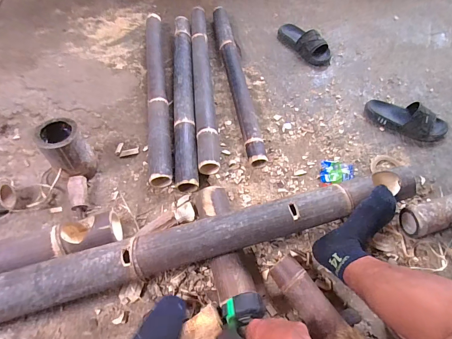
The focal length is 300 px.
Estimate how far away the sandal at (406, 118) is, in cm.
95.6
